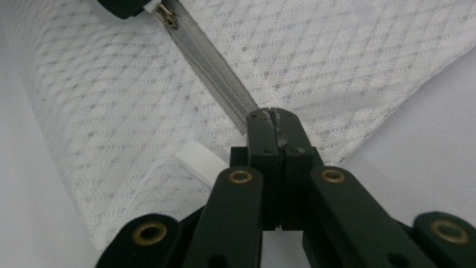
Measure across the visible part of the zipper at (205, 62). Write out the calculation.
Actual size ≈ 1.3 cm
Opposite edges: (195, 70), (218, 52)
Size in pixels = √((218 - 195)² + (70 - 52)²) = 29 px
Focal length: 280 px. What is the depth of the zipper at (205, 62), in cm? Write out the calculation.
Depth = focal length × actual size / size in pixels = 280 × 1.3 / 29 = 12.6 cm
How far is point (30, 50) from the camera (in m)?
0.141
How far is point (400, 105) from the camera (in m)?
0.110
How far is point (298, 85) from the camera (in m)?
0.109
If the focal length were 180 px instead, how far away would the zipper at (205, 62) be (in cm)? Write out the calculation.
Depth = focal length × actual size / size in pixels = 180 × 1.3 / 29 = 8.1 cm
